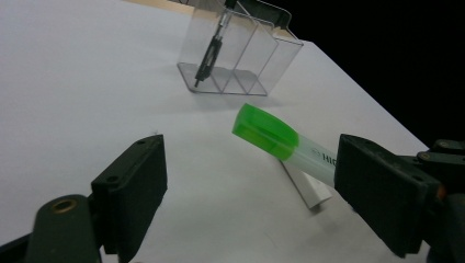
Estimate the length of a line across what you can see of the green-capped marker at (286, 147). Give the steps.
Actual span ≈ 2.1 cm
Edges: (280, 159), (296, 132)
Span in the image = sqrt((296 - 280)^2 + (159 - 132)^2) = 31 px
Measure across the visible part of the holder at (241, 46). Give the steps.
Actual span ≈ 13.9 cm
Edges: (183, 44), (298, 49)
Span in the image = sqrt((298 - 183)^2 + (49 - 44)^2) = 115 px
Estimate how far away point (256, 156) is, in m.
0.251
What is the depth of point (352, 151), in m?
0.087
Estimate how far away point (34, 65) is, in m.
0.206
